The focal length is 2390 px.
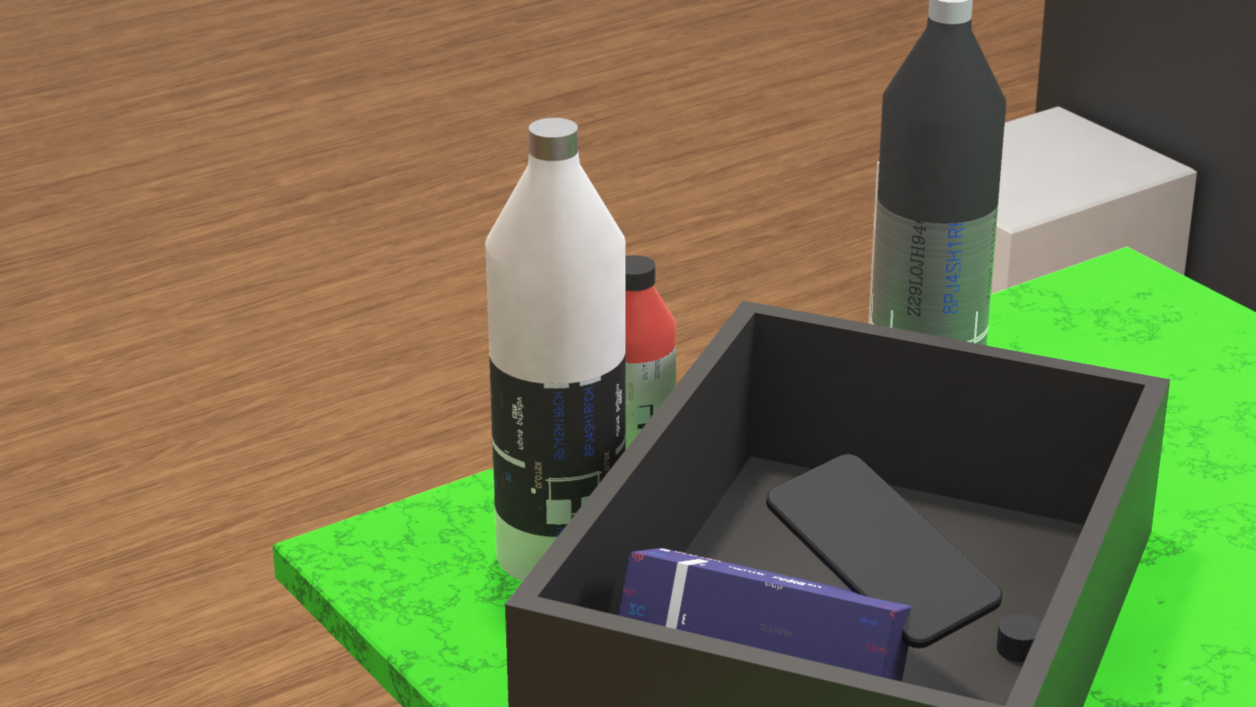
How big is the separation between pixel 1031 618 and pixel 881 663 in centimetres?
17.8

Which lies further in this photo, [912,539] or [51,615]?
[51,615]

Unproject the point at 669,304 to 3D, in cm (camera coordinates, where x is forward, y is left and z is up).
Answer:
(326.0, -5.7, 6.7)

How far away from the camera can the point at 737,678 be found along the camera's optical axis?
4.313 ft

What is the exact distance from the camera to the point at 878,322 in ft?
5.821

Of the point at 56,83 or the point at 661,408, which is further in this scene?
the point at 56,83

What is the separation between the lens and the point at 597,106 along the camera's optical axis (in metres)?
3.864

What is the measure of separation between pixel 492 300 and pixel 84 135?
7.908ft

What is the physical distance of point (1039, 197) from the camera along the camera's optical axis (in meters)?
2.964

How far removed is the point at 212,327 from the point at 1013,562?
5.929 feet

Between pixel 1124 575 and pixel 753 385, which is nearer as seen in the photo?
pixel 1124 575

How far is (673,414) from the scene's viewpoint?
60.64 inches

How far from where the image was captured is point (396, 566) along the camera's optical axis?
1602 millimetres

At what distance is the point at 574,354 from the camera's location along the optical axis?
1.497 meters

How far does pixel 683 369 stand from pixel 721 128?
0.782 m

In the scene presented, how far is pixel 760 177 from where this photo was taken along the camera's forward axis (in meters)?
3.623

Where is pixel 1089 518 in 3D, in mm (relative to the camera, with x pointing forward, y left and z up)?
(1432, -276, -99)

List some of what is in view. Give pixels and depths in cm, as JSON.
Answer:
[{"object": "bottle", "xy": [939, 184], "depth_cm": 169.2}, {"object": "cap", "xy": [1016, 636], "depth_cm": 149.7}]
